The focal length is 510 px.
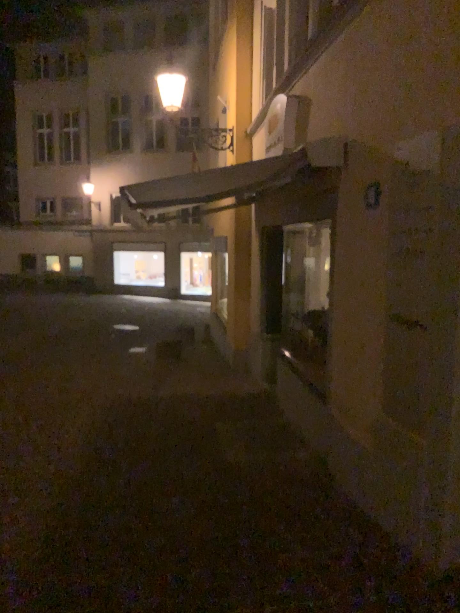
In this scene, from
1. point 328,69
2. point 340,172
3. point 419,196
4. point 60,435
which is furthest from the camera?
point 60,435

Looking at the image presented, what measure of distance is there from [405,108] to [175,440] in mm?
3311

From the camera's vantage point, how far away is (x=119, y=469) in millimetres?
4078

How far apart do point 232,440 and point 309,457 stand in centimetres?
73

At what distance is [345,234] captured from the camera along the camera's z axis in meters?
3.70

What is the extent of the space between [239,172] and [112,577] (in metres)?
3.06

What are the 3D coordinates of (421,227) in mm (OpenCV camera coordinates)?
(1027, -386, 2744)

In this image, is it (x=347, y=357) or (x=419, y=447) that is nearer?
(x=419, y=447)

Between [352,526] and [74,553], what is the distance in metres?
1.62

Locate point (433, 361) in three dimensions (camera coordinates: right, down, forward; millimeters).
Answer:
(1065, 322, 2678)

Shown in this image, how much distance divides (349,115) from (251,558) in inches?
114

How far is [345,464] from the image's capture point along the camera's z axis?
12.2 ft

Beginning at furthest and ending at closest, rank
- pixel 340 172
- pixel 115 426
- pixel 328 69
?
pixel 115 426, pixel 328 69, pixel 340 172

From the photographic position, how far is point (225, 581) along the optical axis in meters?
2.65

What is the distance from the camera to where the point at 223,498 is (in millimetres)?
3551

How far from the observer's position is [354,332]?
366cm

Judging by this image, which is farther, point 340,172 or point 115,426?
point 115,426

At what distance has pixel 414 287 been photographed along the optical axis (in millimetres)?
2830

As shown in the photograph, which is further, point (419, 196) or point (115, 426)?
point (115, 426)

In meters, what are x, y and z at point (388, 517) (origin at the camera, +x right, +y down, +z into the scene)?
(0.95, 1.29, 3.06)

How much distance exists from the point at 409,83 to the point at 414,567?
2.55 m

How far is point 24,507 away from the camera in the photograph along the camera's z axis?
3.42 m

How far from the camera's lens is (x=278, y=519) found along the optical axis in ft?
10.6
